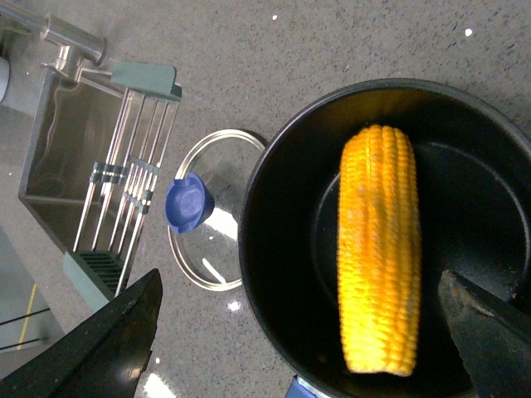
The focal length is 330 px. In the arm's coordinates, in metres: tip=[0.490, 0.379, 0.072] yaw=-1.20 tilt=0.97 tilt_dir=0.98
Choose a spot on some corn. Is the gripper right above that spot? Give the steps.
Corn: at (378, 234)
Where the gripper would land: (411, 279)
Gap right in the image: about -0.013 m
Gap up in the image: about 0.027 m
Image right, in the arm's axes = (cos(yaw), sin(yaw)) = (cos(-1.20), sin(-1.20)) = (0.362, -0.932)
Image up, in the arm's axes = (-sin(yaw), cos(yaw)) = (0.932, 0.362)
Move = gap right * image right + gap up * image up = -0.013 * (0.362, -0.932) + 0.027 * (0.932, 0.362) = (0.020, 0.022) m
New position = tip + move = (0.490, 0.379) + (0.020, 0.022) = (0.510, 0.401) m
Length of the move = sqrt(0.020^2 + 0.022^2) = 0.030 m
Lined up (within 0.02 m)? 0.030 >= 0.02, so no
